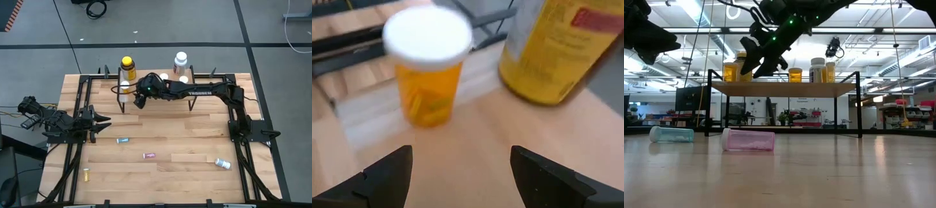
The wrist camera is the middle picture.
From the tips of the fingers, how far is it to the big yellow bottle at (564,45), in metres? 0.085
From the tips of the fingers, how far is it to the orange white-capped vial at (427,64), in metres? 0.048
